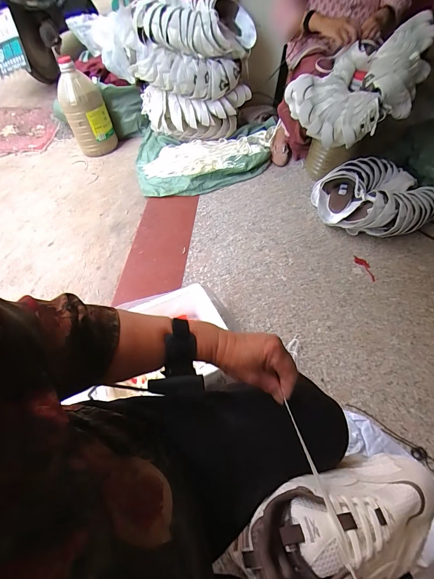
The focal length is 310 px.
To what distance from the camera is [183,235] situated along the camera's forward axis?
3.865 feet

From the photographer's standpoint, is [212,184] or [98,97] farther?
[98,97]

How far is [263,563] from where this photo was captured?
32.5 centimetres

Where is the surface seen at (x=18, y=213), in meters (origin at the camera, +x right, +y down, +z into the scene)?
(-0.912, -0.347, 1.398)

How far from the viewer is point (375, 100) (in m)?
1.02

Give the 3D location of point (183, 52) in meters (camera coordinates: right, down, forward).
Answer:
(-0.132, -0.927, 1.198)

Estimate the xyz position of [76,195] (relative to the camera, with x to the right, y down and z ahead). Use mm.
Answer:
(-669, -447, 1449)

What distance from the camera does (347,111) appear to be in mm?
1023

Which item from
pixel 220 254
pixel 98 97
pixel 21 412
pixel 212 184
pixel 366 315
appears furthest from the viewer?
pixel 98 97

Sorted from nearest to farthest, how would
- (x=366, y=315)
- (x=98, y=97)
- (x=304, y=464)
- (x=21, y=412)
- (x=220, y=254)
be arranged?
(x=21, y=412) → (x=304, y=464) → (x=366, y=315) → (x=220, y=254) → (x=98, y=97)

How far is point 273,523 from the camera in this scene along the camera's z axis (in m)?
0.35

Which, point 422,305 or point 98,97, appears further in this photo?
point 98,97

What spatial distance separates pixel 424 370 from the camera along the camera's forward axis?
927mm

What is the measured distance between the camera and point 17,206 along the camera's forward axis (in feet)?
4.65

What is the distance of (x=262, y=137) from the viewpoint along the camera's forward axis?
4.776 ft

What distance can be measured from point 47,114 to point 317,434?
101.37 inches

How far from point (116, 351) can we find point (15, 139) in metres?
2.23

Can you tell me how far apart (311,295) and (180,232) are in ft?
1.76

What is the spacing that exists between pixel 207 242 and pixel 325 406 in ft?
2.73

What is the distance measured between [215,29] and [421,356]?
4.372 ft

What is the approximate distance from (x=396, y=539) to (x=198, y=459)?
0.23 metres

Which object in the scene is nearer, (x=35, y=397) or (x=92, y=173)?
(x=35, y=397)

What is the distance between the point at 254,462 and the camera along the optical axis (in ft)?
1.23
